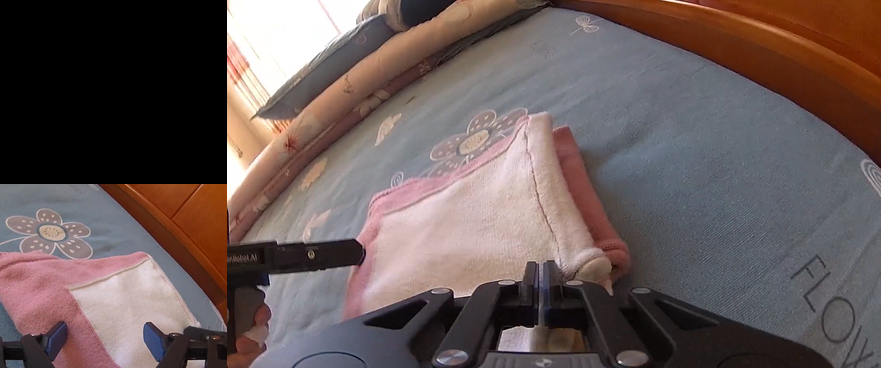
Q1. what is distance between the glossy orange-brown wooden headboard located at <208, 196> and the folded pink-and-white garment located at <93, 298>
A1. About 44.0 cm

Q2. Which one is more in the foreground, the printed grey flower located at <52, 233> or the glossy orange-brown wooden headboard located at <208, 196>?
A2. The printed grey flower

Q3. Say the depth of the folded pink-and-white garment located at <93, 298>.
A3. About 19.8 cm

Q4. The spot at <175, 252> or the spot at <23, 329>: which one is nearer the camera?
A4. The spot at <23, 329>

